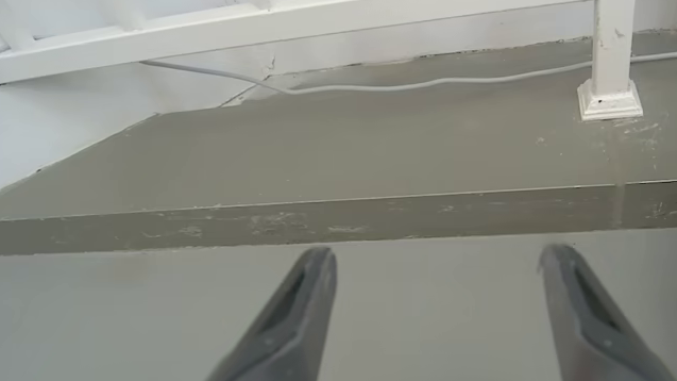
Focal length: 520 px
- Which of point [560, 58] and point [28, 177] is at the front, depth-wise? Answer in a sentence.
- Point [560, 58] is the nearer one.
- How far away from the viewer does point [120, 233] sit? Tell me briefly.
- 0.812 m.
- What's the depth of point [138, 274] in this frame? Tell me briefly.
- Roughly 0.787 m from the viewpoint.
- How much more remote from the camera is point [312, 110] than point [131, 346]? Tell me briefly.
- 0.157 m.
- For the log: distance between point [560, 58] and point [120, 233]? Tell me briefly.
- Straight line: 0.700 m.
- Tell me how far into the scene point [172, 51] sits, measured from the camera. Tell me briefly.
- Looks like 0.733 m.
